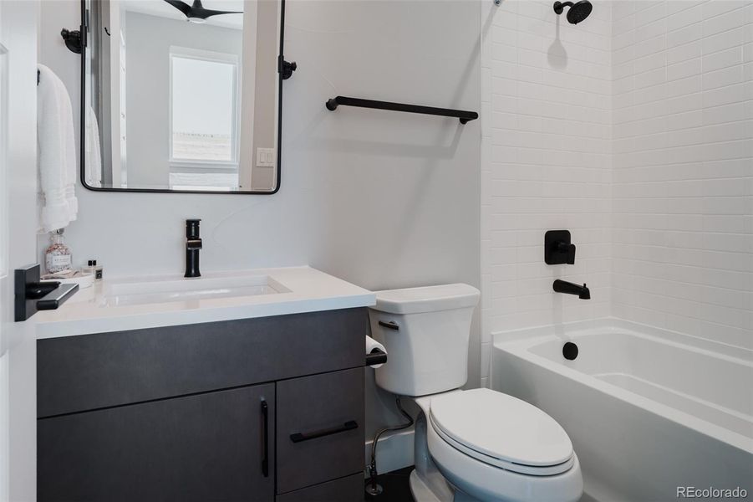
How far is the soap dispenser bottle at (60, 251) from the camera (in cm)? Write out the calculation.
Edge pixels: (55, 231), (59, 273)
Actual size ≈ 11.6 cm
Size in the image = √((59 - 55)² + (273 - 231)²) = 42 px
Focal length ≈ 450 px
Depth = focal length · actual size / size in the image = 450 · 11.6 / 42 = 124.3 cm
